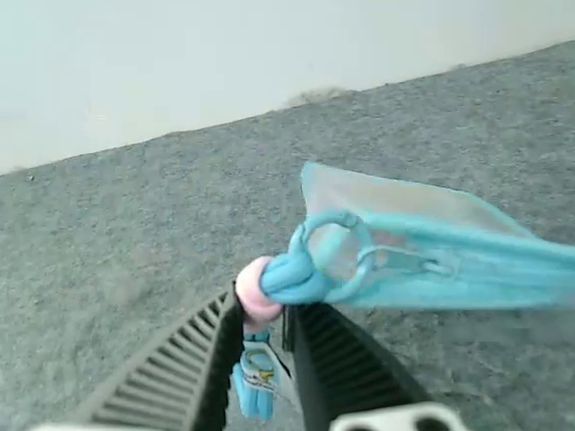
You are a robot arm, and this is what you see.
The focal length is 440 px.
Input: Between the surface at column 50, row 393 and the pink bead at column 250, row 281, how far is it? [metres] Answer in a sentence.
Output: The surface at column 50, row 393 lies at a distance from the pink bead at column 250, row 281 of about 0.188 meters.
Input: Work out how far the pink bead at column 250, row 281 is from the camera's viewpoint. [metres] Answer in a sentence.
Output: In camera coordinates, the pink bead at column 250, row 281 has a depth of 0.122 meters.
Input: Of the surface at column 176, row 166 and the surface at column 147, row 401, which one is farther from the camera? Answer in a sentence.
Output: Between the surface at column 147, row 401 and the surface at column 176, row 166, the object deeper in the scene is the surface at column 176, row 166.
